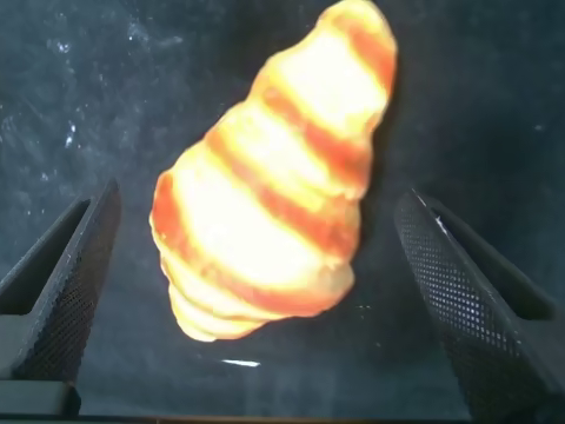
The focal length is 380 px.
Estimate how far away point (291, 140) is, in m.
0.119
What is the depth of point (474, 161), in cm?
14.7
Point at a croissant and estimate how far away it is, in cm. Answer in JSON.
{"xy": [253, 219], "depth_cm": 12.5}
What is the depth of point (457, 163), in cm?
14.8
